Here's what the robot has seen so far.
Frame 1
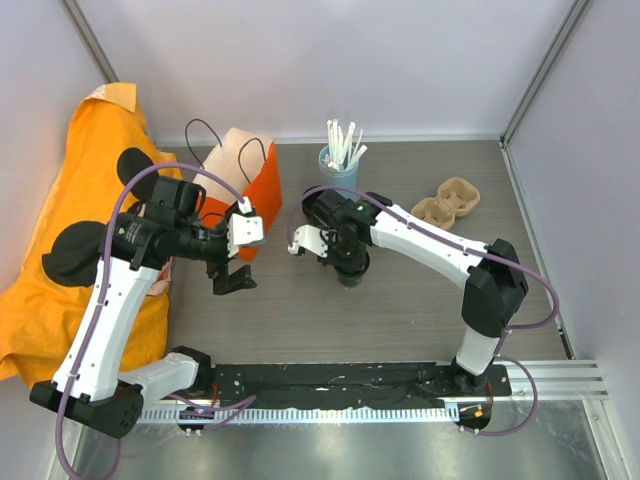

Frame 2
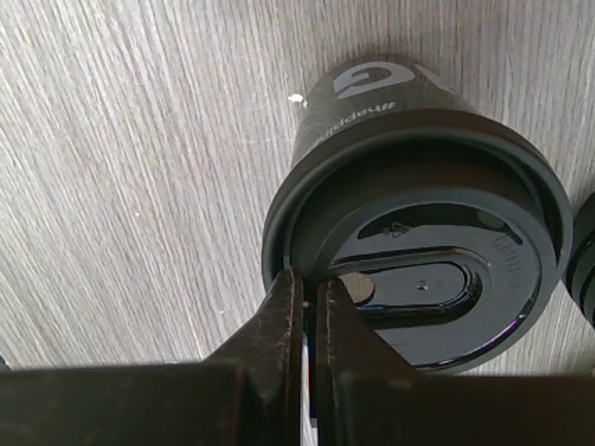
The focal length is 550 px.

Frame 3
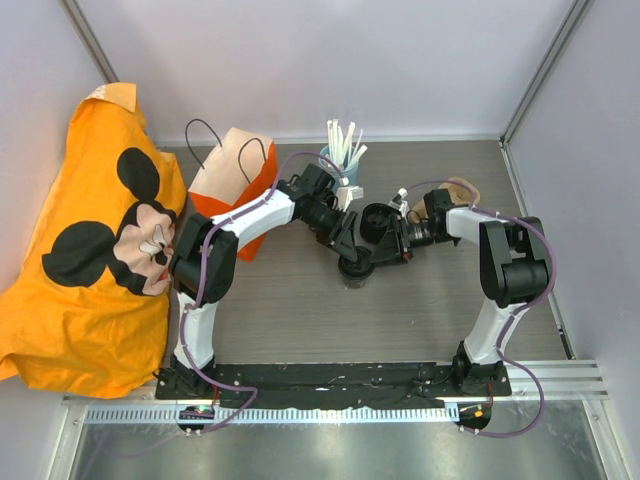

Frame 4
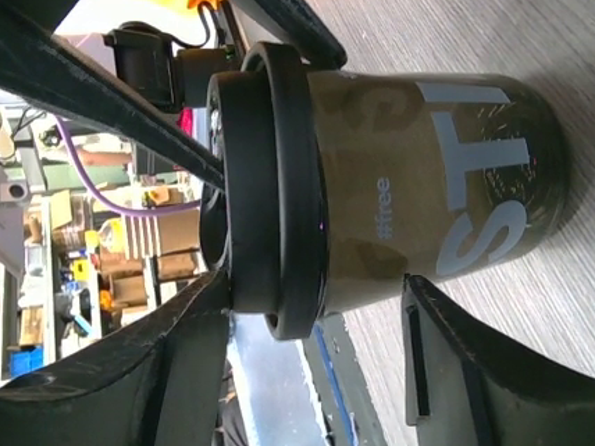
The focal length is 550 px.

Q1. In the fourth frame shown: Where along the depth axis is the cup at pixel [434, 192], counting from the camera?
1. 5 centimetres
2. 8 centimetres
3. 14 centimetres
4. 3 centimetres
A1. 3.

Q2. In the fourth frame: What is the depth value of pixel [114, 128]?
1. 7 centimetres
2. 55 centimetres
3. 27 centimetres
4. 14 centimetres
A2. 4.

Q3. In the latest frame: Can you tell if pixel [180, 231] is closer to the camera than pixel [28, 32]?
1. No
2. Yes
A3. 1.

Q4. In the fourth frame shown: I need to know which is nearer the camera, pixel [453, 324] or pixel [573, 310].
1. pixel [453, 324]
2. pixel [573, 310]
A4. 1.

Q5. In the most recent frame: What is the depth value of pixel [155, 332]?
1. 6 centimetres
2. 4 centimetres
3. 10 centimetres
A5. 3.

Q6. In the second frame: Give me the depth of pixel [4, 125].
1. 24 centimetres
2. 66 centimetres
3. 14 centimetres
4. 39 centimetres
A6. 1.

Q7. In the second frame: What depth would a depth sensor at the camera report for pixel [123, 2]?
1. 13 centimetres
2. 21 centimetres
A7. 2.

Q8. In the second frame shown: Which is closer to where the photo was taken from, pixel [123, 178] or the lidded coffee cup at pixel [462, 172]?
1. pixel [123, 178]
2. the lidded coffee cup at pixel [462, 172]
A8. 2.

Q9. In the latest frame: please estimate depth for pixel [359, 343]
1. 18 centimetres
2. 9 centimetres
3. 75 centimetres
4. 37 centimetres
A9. 4.

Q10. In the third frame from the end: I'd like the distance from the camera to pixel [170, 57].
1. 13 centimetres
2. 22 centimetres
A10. 2.

